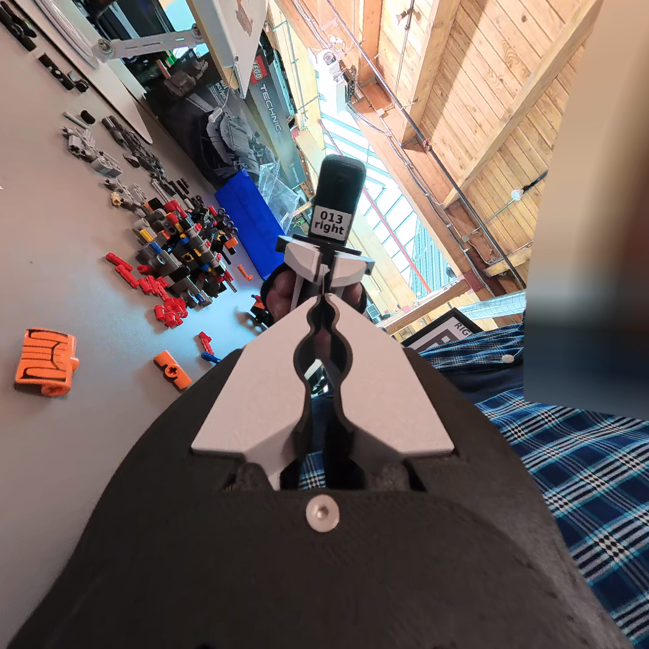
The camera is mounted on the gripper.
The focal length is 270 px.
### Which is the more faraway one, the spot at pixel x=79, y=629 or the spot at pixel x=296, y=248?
The spot at pixel x=296, y=248 lies farther out.

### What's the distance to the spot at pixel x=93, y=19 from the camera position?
I'd say 2772 millimeters.

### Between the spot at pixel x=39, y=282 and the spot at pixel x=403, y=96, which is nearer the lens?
The nearer one is the spot at pixel x=39, y=282.

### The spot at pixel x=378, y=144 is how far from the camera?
It's about 4532 millimeters away.

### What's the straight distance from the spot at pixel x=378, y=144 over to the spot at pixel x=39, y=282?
Around 5421 millimeters.

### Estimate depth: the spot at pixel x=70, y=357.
The depth is 104 millimeters.

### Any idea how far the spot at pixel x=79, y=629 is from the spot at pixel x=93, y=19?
roughly 4766 millimeters

